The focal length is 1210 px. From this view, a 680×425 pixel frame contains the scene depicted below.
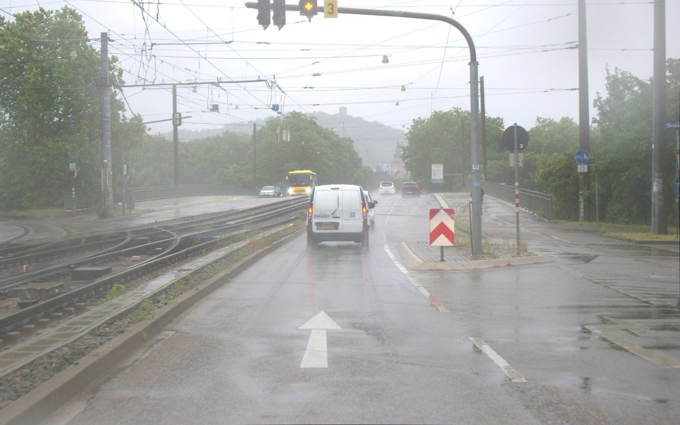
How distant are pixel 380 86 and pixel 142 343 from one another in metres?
15.8

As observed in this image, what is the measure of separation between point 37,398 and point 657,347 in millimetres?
6697

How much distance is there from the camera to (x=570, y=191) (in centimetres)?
5390

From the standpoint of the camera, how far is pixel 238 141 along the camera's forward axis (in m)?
26.6

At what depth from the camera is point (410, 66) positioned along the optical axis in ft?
80.8

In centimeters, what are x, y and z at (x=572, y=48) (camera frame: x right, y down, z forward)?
(468, -315, 2414)

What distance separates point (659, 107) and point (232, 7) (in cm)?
2464

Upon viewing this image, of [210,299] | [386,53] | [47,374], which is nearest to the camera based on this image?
[47,374]

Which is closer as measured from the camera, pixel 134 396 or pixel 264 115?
pixel 134 396

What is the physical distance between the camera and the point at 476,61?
968 inches

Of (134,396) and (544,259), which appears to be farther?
(544,259)

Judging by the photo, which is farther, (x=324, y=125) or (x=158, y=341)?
(x=324, y=125)

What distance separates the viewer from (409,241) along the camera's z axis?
24833mm

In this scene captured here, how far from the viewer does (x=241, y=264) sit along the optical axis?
2361 centimetres

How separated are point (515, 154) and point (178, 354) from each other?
14.4 meters

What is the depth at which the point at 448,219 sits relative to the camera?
24.8 m

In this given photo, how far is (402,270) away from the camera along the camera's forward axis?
24.8 meters

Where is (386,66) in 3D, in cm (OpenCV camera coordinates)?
(100, -288, 2474)

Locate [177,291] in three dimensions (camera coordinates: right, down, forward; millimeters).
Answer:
(-2218, 1149, 16825)

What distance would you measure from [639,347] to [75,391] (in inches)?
246

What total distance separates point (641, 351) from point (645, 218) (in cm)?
3899

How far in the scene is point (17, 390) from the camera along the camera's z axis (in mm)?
8461

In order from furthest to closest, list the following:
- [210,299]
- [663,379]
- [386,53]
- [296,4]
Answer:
[296,4] > [386,53] > [210,299] > [663,379]
